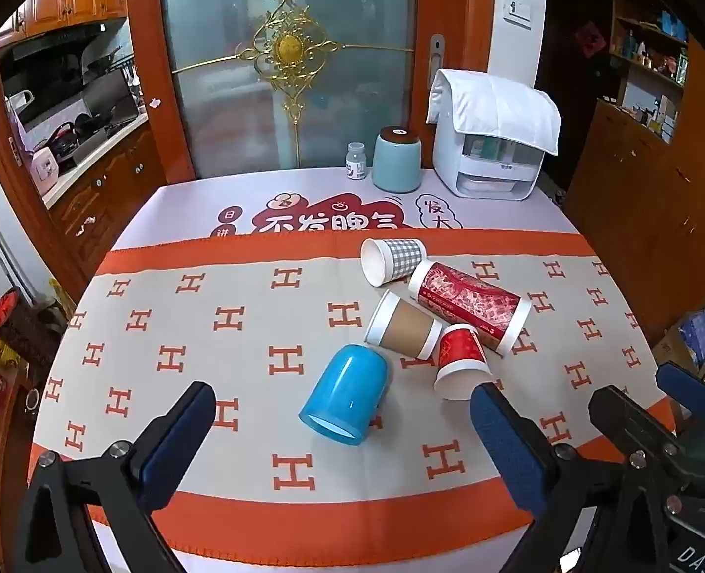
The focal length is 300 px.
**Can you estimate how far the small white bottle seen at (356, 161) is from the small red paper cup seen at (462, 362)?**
approx. 0.559 meters

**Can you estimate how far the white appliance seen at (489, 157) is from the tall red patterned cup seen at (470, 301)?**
approx. 0.439 meters

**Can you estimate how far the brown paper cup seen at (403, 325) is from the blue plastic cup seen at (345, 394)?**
approx. 0.116 meters

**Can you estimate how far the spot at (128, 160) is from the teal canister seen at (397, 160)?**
approx. 1.798 meters

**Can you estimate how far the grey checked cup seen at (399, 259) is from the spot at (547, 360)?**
approx. 0.291 meters

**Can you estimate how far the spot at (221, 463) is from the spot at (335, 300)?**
approx. 0.289 meters

